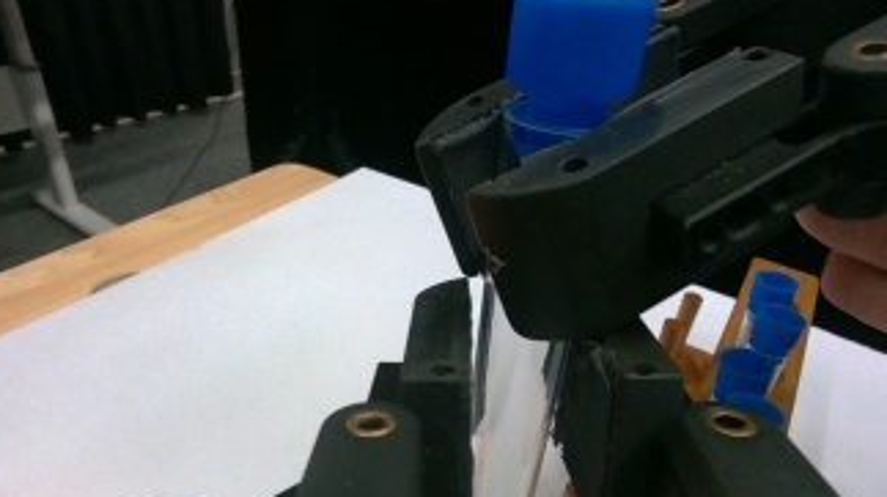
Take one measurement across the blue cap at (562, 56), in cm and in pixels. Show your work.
True size ≈ 1.5 cm
Edges: (508, 51), (639, 64)
Apparent size = sqrt((639 - 508)^2 + (64 - 51)^2) = 132 px
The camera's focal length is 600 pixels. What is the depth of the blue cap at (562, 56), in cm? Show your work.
Depth = focal length * true size / apparent size = 600 * 1.5 / 132 = 6.8 cm
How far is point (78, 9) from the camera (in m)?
1.858
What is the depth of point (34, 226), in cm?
158.2
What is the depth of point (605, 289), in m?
0.074
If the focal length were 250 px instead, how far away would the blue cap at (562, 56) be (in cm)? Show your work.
Depth = focal length * true size / apparent size = 250 * 1.5 / 132 = 2.8 cm
